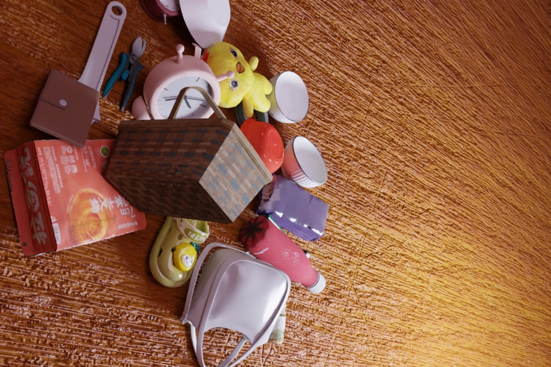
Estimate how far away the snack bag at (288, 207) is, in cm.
120.8
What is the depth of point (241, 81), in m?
1.065
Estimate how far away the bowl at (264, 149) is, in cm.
112.2
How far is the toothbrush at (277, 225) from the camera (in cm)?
118.8
